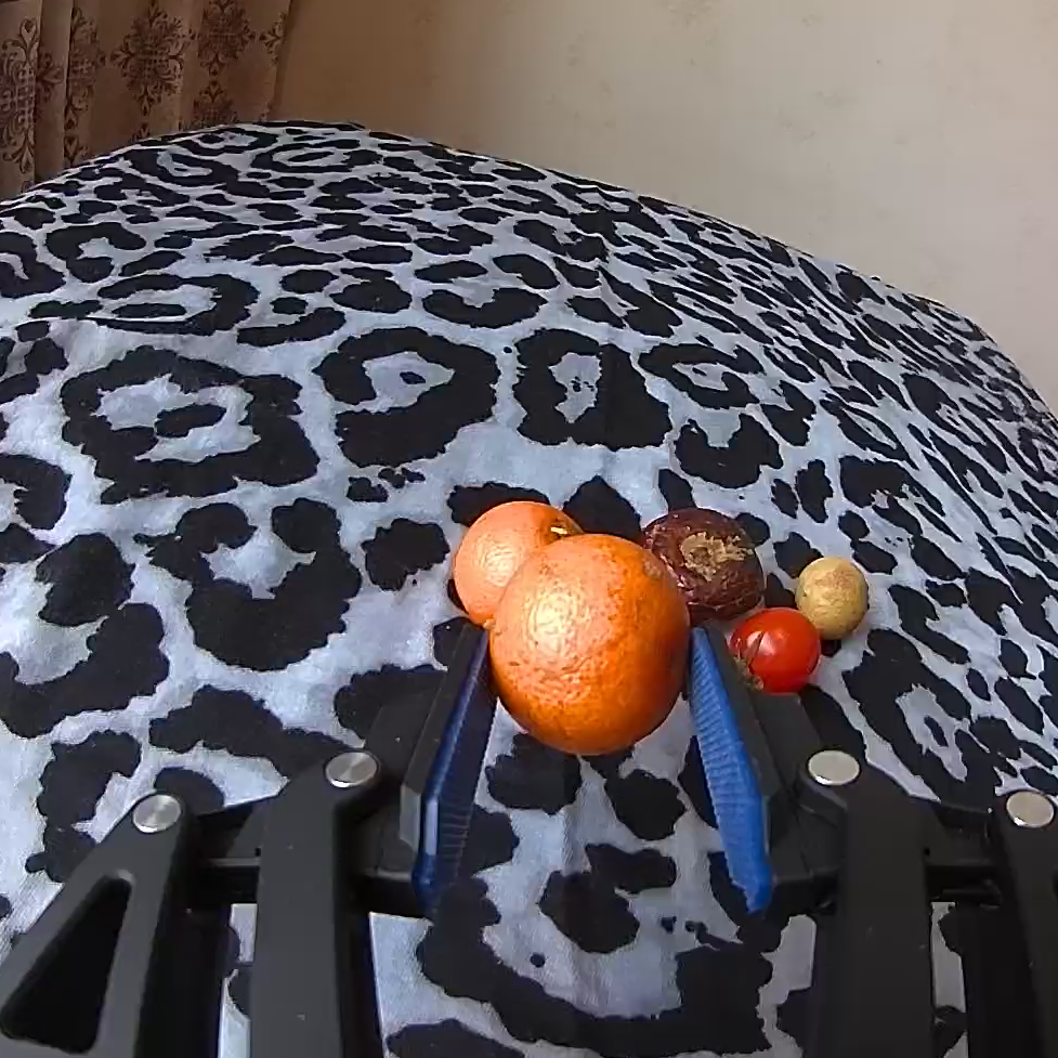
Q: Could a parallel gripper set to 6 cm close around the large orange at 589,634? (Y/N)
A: Y
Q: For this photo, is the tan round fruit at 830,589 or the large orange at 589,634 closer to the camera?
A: the large orange
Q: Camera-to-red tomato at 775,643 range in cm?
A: 18.0 cm
